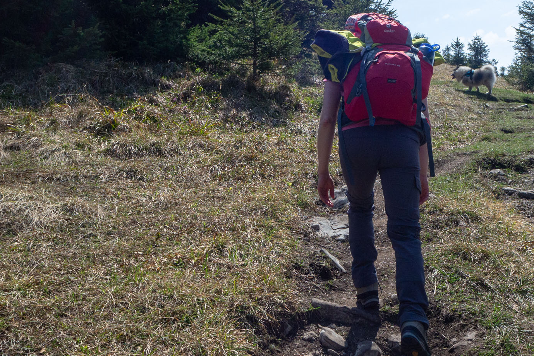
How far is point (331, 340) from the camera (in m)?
2.631
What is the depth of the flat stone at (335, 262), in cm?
362.3
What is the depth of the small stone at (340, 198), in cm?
513.3
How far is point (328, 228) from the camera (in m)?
4.387
